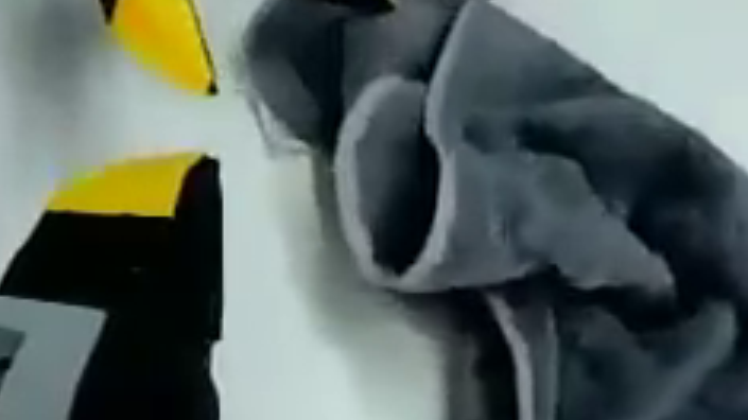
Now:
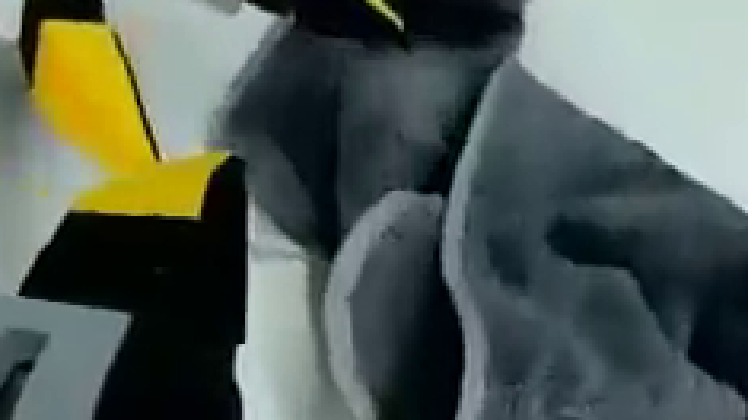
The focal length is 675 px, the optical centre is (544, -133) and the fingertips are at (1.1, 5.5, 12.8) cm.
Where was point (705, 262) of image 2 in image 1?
[638, 153]
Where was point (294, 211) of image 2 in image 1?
[304, 114]
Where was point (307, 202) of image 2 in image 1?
[314, 106]
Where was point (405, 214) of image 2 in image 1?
[399, 88]
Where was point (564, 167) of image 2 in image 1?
[526, 78]
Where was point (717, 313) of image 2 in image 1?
[650, 197]
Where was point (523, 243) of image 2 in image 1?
[491, 127]
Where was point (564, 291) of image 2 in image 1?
[524, 165]
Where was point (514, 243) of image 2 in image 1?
[484, 125]
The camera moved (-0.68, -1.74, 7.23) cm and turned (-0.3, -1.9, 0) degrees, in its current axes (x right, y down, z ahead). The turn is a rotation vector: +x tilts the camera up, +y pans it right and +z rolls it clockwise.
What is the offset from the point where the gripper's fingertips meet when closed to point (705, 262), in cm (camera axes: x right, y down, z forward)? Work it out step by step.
In image 1: (638, 153)
Lens distortion: too large to triangulate
Depth by eye ~ 21.0 cm
Right of the camera ~ 5.8 cm
Down from the camera ~ 14.3 cm
Offset = (right, down, depth) - fingertips = (5.8, 14.3, 21.0) - (1.1, 5.5, 12.8) = (4.7, 8.8, 8.2) cm
Between the fingers? no
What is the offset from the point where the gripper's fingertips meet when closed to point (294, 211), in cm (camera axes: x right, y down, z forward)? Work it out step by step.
In image 1: (304, 114)
Lens distortion: too large to triangulate
Depth by eye ~ 24.2 cm
Right of the camera ~ -10.5 cm
Down from the camera ~ 14.4 cm
Offset = (right, down, depth) - fingertips = (-10.5, 14.4, 24.2) - (1.1, 5.5, 12.8) = (-11.6, 8.9, 11.4) cm
Between the fingers? no
